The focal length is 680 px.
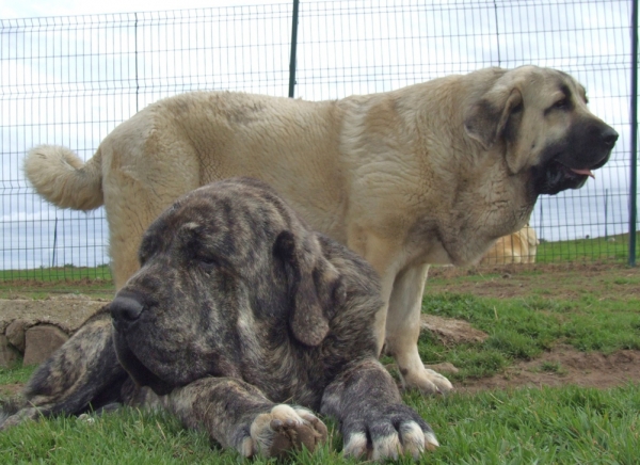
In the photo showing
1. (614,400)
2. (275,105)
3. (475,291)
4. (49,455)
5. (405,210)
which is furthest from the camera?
(475,291)

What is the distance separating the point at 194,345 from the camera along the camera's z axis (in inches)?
96.0

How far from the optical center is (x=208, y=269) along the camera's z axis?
2.54m

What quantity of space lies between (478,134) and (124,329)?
8.32ft

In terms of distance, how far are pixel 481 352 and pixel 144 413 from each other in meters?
2.57

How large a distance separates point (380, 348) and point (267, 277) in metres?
1.25

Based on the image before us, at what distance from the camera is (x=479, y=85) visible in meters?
4.25

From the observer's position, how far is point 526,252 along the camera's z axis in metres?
9.87

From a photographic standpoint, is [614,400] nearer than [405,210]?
Yes

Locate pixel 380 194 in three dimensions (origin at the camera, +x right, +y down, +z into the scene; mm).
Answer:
(350, -220, 3959)

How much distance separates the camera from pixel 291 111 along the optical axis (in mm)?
4602

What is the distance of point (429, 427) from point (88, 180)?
10.7ft

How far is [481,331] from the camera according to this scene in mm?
5027

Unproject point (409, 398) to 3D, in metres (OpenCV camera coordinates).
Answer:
(0.42, 0.78, 3.22)

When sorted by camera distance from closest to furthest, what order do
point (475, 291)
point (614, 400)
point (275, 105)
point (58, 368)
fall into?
point (614, 400) → point (58, 368) → point (275, 105) → point (475, 291)

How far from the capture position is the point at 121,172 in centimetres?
434

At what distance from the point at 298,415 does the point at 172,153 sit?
9.01 feet

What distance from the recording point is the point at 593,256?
9102mm

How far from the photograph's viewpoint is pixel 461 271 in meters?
8.92

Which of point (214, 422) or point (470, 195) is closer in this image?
point (214, 422)

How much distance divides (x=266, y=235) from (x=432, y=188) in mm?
1587

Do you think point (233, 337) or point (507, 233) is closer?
point (233, 337)

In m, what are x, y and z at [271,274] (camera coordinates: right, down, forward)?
(-0.19, 0.16, 2.64)
